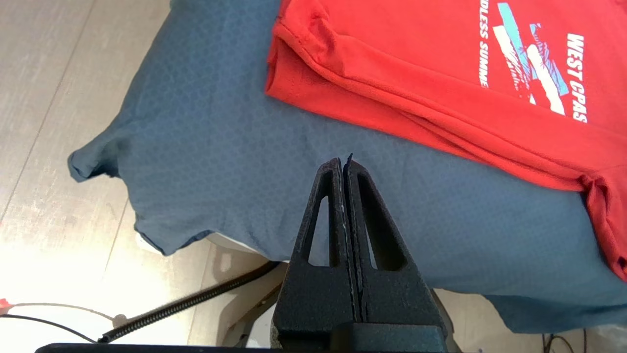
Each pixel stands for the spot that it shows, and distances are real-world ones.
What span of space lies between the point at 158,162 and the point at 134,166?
0.025 m

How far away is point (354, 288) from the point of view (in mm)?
77

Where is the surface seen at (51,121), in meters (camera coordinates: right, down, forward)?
(-0.581, -0.131, 0.702)

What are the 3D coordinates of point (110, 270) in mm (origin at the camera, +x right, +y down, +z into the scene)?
(-441, 197, 690)

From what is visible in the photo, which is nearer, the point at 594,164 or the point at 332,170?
the point at 332,170

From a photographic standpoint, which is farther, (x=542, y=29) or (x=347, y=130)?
(x=542, y=29)

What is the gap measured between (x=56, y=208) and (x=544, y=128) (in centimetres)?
87.6

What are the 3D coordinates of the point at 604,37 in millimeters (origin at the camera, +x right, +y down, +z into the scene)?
(403, -198, 432)

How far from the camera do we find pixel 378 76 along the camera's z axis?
0.848ft

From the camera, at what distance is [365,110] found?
0.260 m

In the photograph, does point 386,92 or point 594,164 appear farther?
point 594,164

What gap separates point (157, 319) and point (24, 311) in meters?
0.246

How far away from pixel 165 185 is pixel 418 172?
22.1 centimetres

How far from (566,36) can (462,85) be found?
230 millimetres

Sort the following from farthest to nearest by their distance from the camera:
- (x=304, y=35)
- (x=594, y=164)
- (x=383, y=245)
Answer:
(x=594, y=164)
(x=304, y=35)
(x=383, y=245)

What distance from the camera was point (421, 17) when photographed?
0.985 ft

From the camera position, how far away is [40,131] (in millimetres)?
692

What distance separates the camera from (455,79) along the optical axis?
29.5 cm

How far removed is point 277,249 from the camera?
13.39 inches

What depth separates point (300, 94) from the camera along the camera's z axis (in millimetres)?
238

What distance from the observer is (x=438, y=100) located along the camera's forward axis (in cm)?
28.3

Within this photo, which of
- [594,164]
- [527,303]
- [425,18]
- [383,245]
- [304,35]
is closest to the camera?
[383,245]

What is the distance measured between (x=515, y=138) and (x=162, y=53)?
0.332 metres
